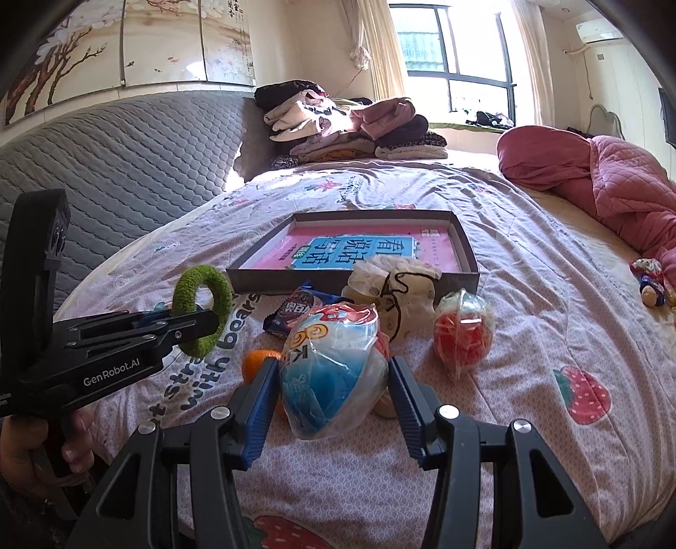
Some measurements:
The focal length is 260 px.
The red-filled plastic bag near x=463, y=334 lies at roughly 159 mm from the camera.
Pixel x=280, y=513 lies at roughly 114 mm from the camera.
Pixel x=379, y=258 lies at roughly 236 mm from the camera.
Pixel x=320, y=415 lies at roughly 86 mm from the camera.
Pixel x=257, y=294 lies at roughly 312 mm from the camera.
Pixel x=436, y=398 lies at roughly 80 mm from the camera.
